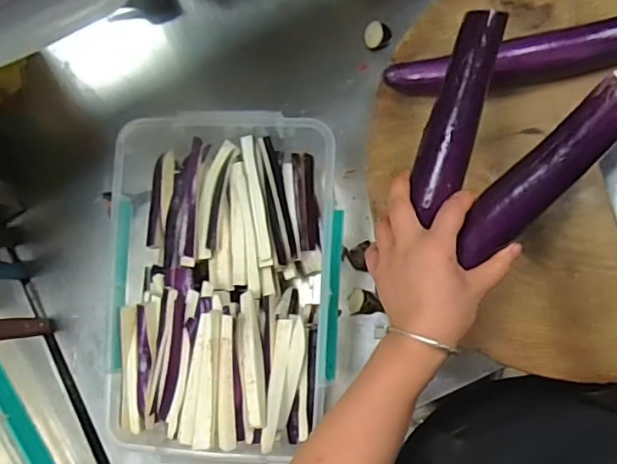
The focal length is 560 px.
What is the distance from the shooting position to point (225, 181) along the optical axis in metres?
0.652

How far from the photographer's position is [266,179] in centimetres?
64.6

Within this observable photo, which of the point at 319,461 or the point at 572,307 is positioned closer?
the point at 319,461

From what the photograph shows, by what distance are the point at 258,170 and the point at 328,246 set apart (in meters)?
0.124

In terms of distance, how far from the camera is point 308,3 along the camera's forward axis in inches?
30.83

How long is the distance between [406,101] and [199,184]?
0.246 metres

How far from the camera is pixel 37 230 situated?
81.6 cm

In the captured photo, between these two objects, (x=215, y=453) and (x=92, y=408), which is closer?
(x=215, y=453)

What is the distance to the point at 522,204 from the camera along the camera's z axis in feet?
1.493

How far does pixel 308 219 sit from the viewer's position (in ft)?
2.228

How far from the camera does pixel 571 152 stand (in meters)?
0.436

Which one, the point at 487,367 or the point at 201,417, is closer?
the point at 201,417

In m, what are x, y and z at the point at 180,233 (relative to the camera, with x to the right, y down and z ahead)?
(-0.147, 0.007, 0.653)

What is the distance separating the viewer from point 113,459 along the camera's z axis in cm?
71.2

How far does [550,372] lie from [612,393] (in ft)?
0.223

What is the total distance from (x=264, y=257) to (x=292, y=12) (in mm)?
342

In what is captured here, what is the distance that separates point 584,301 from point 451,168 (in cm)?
22.3

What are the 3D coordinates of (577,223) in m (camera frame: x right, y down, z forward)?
(0.286, -0.005, 0.594)

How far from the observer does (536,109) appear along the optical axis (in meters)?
0.596

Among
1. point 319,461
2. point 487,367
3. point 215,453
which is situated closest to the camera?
point 319,461

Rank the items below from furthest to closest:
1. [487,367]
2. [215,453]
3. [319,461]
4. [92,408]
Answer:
[92,408]
[487,367]
[215,453]
[319,461]

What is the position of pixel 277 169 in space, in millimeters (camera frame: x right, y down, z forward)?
(-34, -65, 656)

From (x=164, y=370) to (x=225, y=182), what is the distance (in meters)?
0.222
